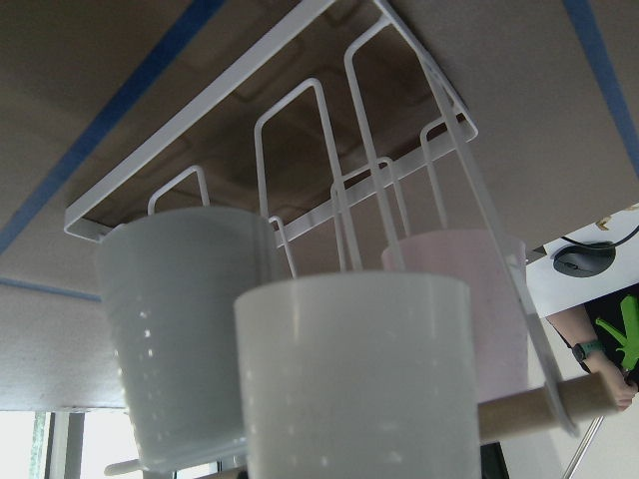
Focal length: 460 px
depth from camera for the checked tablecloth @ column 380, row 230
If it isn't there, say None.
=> None
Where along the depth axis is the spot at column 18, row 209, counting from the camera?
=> approx. 0.28 meters
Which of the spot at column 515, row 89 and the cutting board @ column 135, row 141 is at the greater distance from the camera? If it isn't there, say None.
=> None
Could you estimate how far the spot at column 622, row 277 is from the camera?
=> approx. 0.93 meters
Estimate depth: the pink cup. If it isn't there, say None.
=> approx. 0.21 meters
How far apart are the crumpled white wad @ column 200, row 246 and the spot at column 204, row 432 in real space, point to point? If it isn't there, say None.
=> None
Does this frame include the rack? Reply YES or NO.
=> YES
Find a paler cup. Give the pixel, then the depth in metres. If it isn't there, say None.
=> column 185, row 329, 0.15 meters
